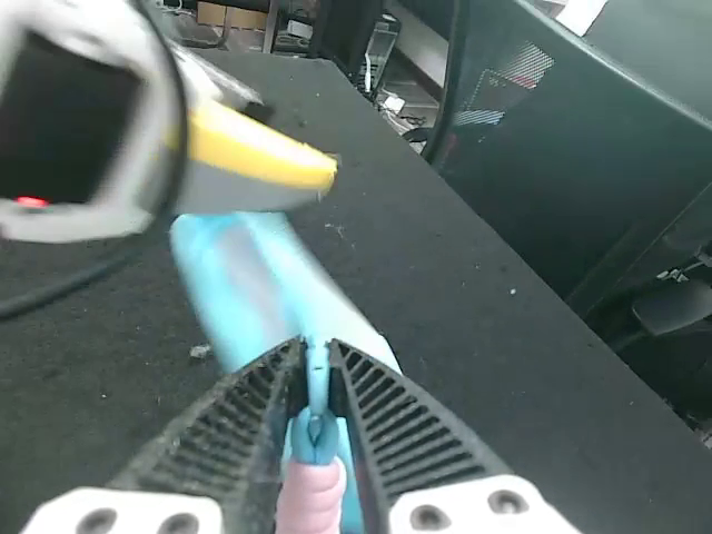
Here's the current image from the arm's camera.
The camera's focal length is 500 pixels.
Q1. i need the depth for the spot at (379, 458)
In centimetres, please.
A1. The depth is 8.9 centimetres.

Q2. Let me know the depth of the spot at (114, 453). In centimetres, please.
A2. Maybe 27.0 centimetres.

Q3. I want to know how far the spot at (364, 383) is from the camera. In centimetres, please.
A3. I'd say 11.2 centimetres.

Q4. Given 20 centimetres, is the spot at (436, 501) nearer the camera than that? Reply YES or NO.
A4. YES

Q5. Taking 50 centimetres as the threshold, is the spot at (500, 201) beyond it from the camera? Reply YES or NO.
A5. YES

